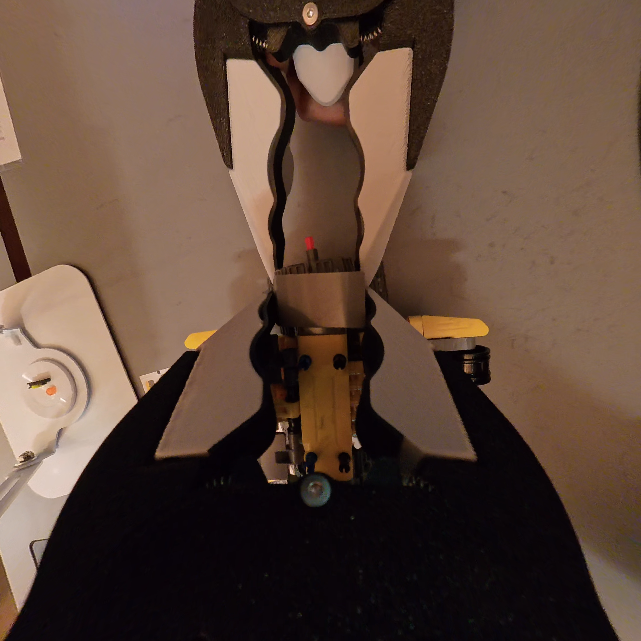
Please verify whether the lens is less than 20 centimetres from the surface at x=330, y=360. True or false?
True.
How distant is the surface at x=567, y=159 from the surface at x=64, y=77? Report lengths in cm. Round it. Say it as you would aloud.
Forty-five centimetres.
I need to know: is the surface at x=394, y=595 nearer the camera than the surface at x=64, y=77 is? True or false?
True.
